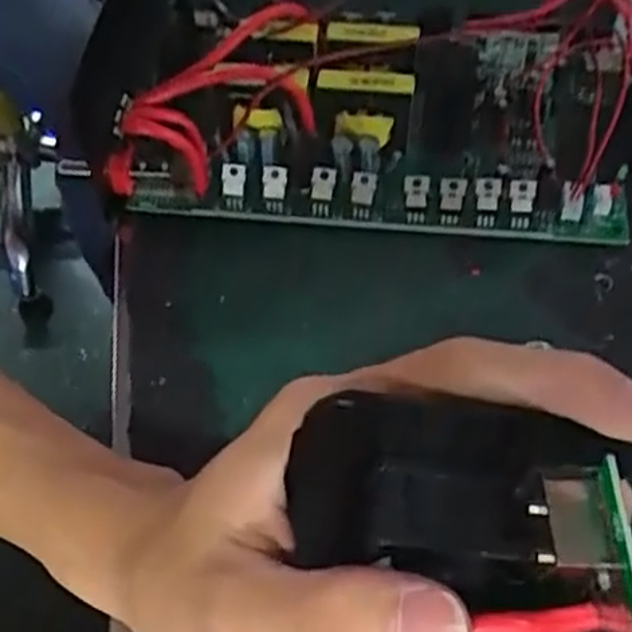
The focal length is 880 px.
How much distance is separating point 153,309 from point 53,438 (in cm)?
10.3

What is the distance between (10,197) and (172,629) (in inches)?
47.83

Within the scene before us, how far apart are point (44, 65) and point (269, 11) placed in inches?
18.50

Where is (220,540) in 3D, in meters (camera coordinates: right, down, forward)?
(-0.022, 0.051, 0.197)

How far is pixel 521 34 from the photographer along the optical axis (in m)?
0.402

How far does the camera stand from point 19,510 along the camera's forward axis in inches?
10.10

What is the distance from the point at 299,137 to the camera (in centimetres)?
37.8

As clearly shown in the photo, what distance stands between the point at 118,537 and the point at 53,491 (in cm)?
3.3

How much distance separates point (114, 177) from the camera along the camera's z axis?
382 mm

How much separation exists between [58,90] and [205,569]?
68.5cm

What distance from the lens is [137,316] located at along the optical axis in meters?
0.366

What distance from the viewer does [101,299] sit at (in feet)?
4.198

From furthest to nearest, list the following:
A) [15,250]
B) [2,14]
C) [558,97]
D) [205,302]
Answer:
[15,250]
[2,14]
[558,97]
[205,302]

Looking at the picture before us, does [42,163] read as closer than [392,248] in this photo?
No

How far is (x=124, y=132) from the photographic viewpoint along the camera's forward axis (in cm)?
35.2

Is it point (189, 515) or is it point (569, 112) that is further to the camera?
point (569, 112)

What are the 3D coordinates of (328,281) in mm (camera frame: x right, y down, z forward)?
(5, -14, 372)

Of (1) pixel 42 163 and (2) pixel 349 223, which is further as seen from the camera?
(1) pixel 42 163

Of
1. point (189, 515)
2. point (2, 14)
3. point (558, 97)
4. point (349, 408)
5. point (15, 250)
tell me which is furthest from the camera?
point (15, 250)

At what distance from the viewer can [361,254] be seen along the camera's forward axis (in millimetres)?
378

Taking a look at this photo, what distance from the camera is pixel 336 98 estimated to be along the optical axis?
0.381 meters

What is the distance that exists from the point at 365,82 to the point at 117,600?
9.43 inches

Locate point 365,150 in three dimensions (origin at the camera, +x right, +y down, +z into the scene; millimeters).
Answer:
(20, -68, 374)
